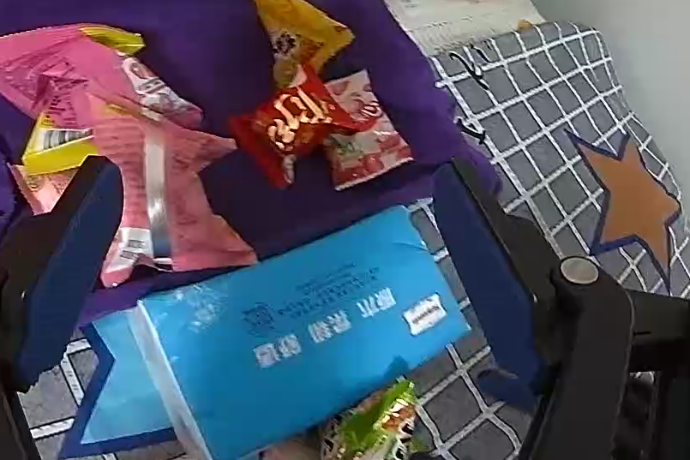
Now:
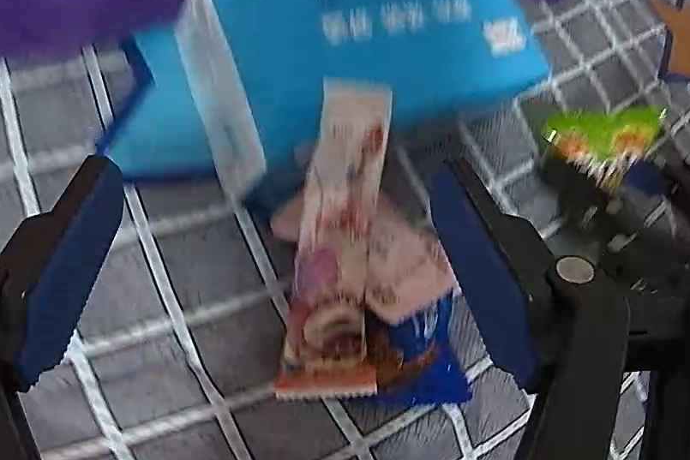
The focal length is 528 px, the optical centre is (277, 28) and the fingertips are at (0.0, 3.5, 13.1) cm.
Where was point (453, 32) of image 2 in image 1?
[377, 319]
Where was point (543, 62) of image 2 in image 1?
[461, 324]
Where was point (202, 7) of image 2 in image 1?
[150, 335]
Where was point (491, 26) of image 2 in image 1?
[412, 311]
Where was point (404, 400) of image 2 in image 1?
out of view
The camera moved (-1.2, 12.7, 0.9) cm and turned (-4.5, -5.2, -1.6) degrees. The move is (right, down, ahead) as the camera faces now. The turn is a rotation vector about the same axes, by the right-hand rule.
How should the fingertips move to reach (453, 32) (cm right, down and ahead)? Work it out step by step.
Same point in image 1: (377, 319)
Lens distortion: too large to triangulate
Depth by eye: about 22.0 cm
Right of the camera: about 7.6 cm
Down from the camera: about 0.2 cm
Offset = (right, down, depth) - fingertips = (7.6, 0.2, 22.0) - (0.0, 3.5, 13.1) = (7.6, -3.3, 8.9) cm
If I closed now, would that point be between the fingertips? no
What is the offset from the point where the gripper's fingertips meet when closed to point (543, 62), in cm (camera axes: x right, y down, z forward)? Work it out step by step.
Same point in image 1: (461, 324)
Lens distortion: too large to triangulate
Depth by eye: about 23.2 cm
Right of the camera: about 12.8 cm
Down from the camera: about 1.6 cm
Offset = (right, down, depth) - fingertips = (12.8, 1.6, 23.2) - (0.0, 3.5, 13.1) = (12.8, -1.9, 10.1) cm
If I closed now, would that point be between the fingertips? no
